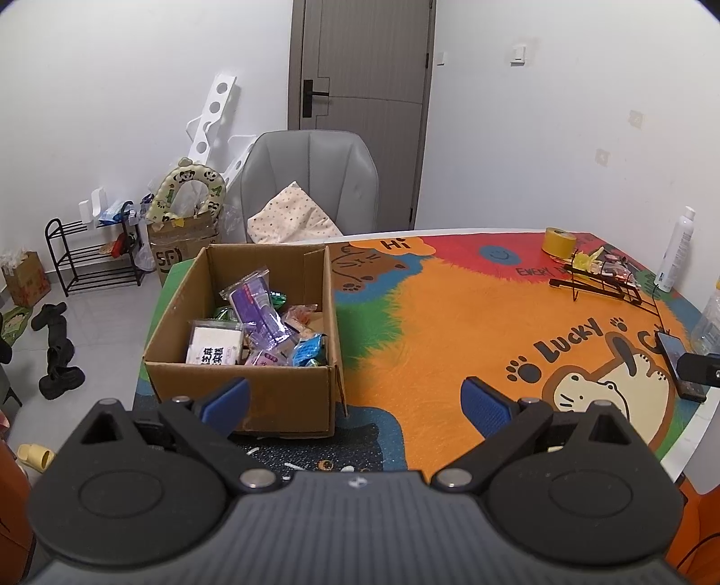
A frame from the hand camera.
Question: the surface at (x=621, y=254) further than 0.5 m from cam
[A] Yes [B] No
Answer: A

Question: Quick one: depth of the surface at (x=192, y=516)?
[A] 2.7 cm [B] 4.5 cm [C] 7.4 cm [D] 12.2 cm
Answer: B

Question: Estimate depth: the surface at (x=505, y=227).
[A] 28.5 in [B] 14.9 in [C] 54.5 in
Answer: C

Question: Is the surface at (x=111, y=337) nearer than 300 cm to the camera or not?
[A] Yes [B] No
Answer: A

